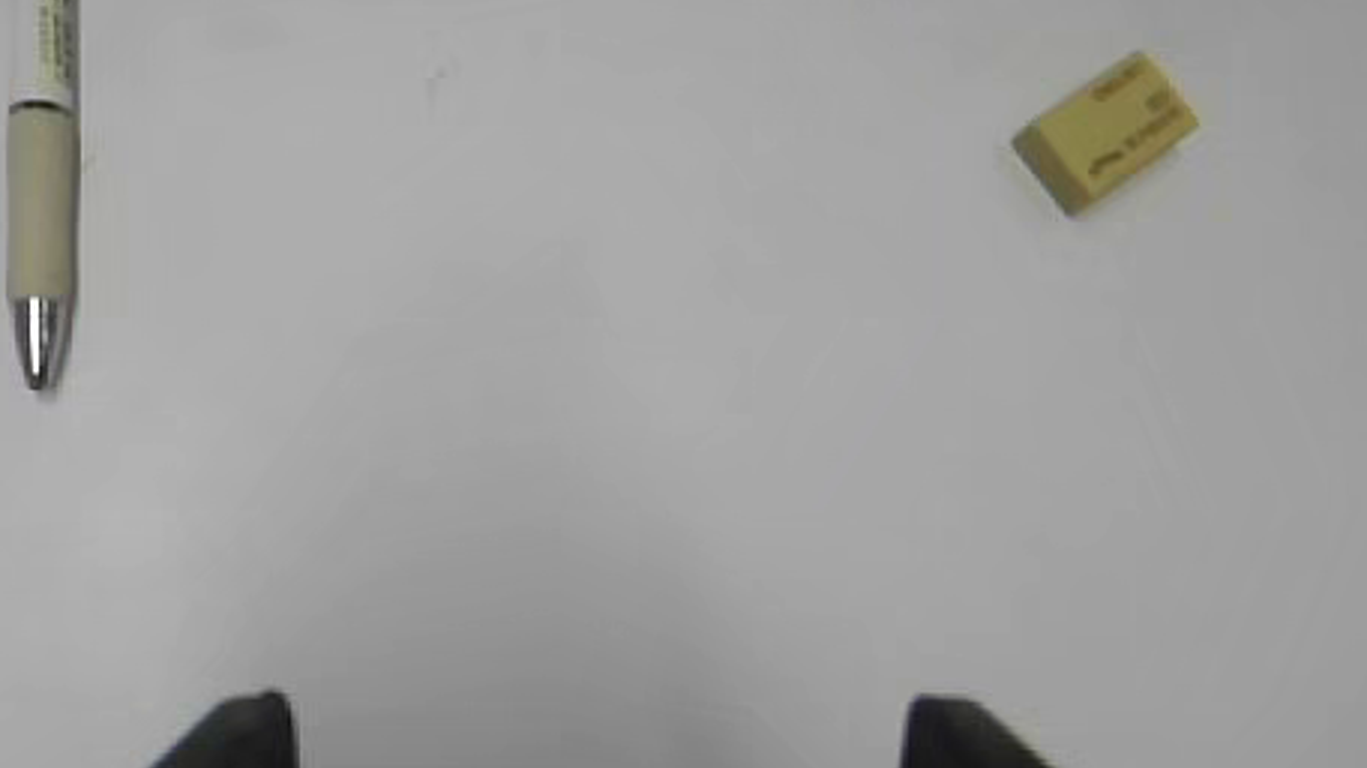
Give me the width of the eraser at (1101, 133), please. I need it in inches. 1
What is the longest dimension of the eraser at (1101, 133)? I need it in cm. 4
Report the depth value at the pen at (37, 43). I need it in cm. 29
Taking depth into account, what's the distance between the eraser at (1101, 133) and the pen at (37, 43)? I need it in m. 0.22
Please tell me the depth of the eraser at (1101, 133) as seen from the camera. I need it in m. 0.31
